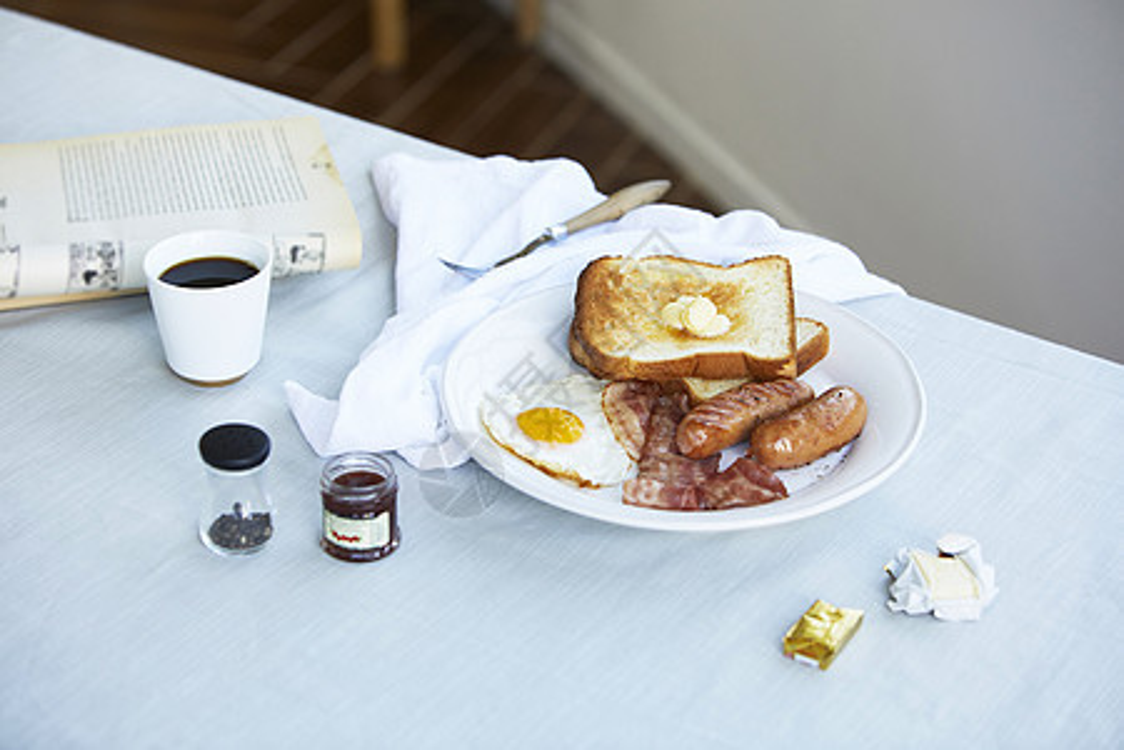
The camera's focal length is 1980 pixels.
Q1. Would the white cloth napkin at (x=495, y=231) be more than 200 centimetres from the camera in this shot?
A1. nope

Q2. Estimate the distance from the camera to the fried egg.
A2. 103.5 centimetres from the camera.

Q3. Taking 79 centimetres as the threshold, is point (x=698, y=468) beyond it from the camera?
A3. yep

Q4. Estimate how far from the lens the slice of toast at (x=668, y=348) is.
A4. Somewhere near 109.7 centimetres.

Q5. how far apart the fried egg at (x=558, y=431) and the slice of toast at (x=668, y=348)
A5. They're about 9.7 centimetres apart.

Q6. i need the depth for the white plate
A6. It's 102.9 centimetres away.

